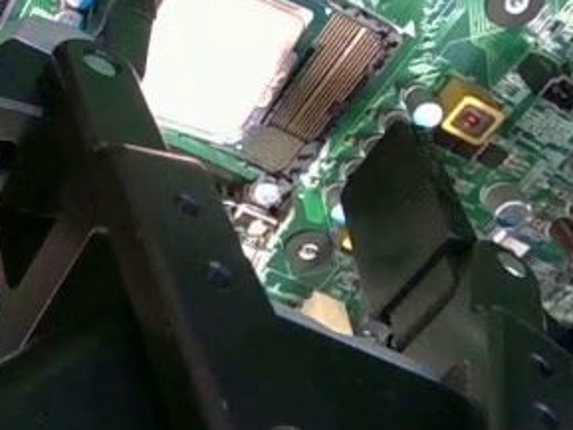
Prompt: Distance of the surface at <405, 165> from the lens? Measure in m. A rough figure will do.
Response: Roughly 0.15 meters.

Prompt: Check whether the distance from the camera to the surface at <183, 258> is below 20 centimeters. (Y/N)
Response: Y

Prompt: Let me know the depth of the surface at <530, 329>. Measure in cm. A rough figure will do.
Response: Somewhere near 11 centimeters.

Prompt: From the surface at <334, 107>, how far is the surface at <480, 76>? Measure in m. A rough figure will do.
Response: Around 0.03 meters, point to point.

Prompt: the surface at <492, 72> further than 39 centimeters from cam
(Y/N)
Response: N

